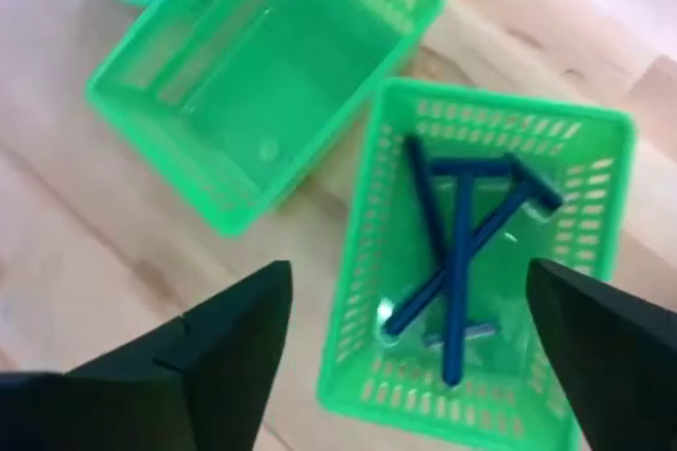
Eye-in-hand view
- approach-axis distance from the jaw tips to the green basket at (x=503, y=411) (inches): 2.3
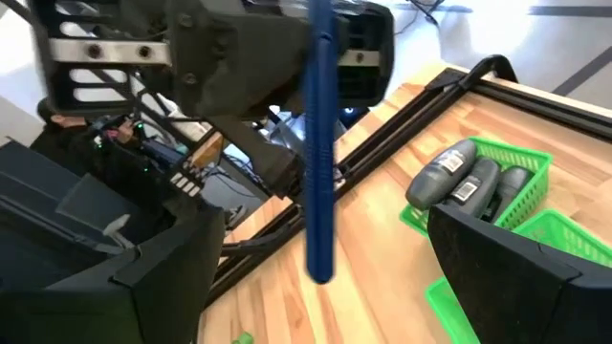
- approach-axis distance from the jaw tips to the green basket at (x=513, y=156) (inches): 10.1
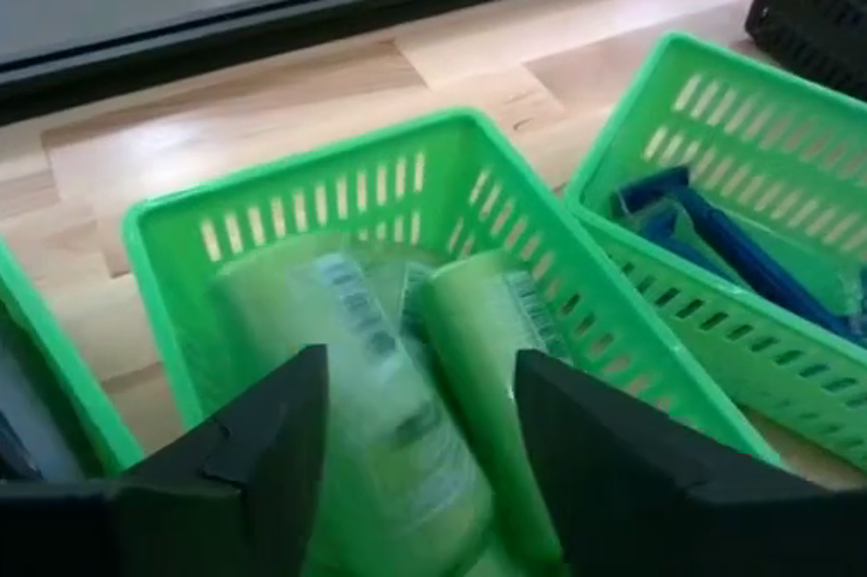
- approach-axis distance from the jaw tips to the green basket at (x=800, y=157) (inches): 4.6
